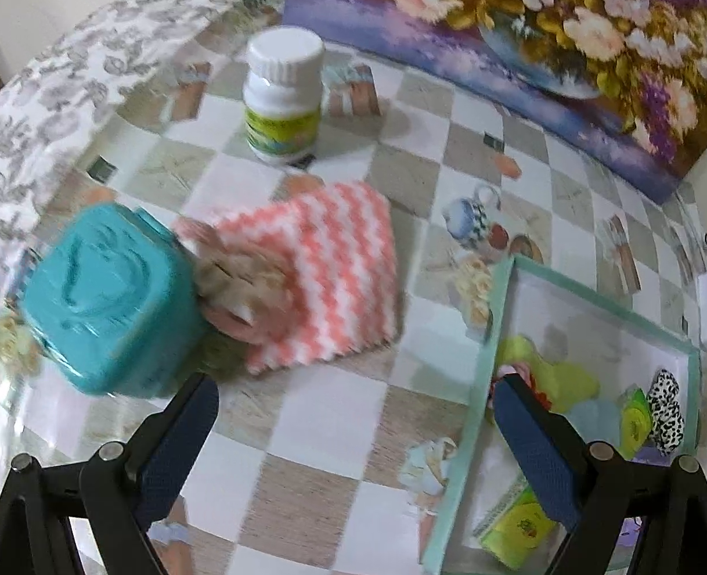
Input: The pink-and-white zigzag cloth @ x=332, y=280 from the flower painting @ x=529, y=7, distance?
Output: 36.9 cm
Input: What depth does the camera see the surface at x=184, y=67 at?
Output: 29.7 cm
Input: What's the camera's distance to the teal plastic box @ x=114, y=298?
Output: 13.1 cm
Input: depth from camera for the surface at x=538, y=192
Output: 32.2 cm
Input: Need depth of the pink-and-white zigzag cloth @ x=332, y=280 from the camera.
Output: 22.6 cm
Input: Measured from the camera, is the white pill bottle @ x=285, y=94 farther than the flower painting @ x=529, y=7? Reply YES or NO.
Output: NO
